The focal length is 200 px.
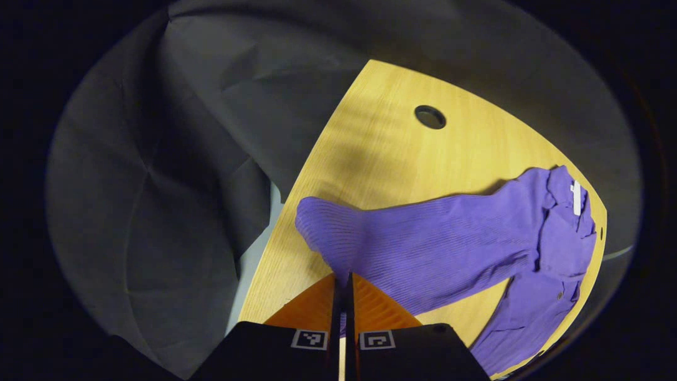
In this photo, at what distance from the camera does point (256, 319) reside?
0.18 metres

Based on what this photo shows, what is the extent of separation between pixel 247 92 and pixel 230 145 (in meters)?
0.20

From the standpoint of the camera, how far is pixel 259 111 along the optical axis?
44.8 cm

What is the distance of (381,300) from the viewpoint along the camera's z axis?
0.323 ft

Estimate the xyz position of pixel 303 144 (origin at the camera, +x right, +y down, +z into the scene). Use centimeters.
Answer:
(-10.5, -15.8, 57.6)

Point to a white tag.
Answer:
(577,197)

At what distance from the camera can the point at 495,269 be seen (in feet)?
0.61

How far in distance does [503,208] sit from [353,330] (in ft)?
0.92

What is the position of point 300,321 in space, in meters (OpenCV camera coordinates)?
(-0.019, 0.072, 0.076)

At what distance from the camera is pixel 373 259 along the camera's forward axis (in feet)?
0.66

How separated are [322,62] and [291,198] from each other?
38.1 cm

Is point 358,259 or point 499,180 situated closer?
point 358,259

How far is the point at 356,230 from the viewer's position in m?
0.20

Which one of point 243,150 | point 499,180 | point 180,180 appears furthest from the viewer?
point 243,150

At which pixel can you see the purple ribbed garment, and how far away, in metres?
[440, 244], 0.210 metres

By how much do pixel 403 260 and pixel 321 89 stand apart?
460mm

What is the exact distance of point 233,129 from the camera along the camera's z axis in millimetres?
466

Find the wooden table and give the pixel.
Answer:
(392, 156)

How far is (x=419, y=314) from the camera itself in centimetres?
17.9

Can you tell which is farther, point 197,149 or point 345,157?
point 197,149
